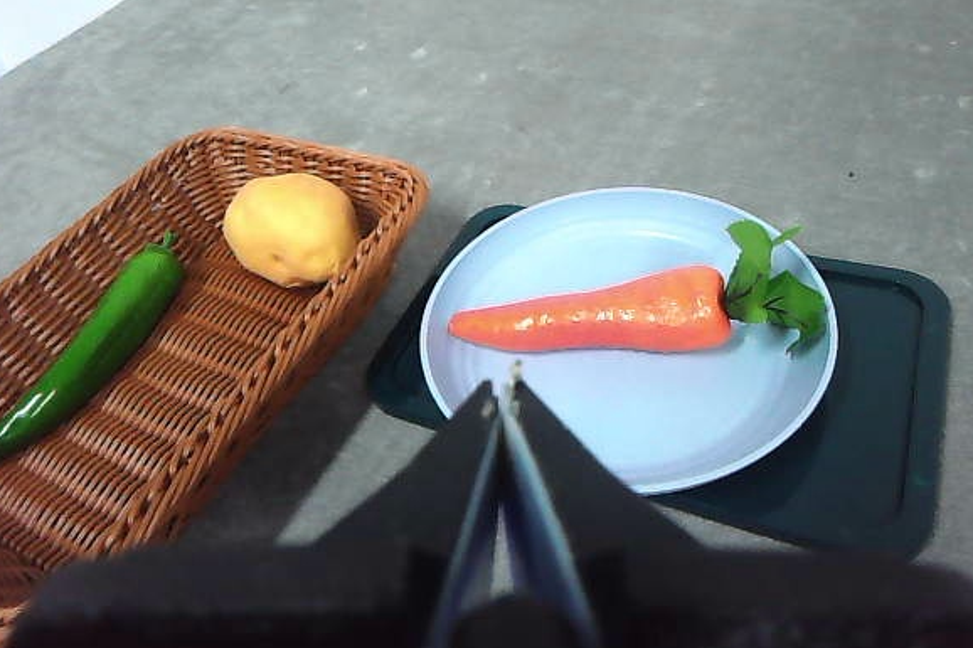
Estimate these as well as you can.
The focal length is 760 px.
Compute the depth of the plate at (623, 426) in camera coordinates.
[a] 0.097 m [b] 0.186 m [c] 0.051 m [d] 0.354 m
d
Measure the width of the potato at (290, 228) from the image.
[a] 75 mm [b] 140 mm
a
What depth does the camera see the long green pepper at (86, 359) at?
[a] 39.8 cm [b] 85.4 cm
a
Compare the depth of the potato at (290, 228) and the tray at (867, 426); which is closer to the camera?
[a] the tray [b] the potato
a
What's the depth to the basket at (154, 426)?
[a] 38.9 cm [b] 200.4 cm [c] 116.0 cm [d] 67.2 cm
a
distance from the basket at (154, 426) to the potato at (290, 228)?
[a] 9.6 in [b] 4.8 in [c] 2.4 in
b
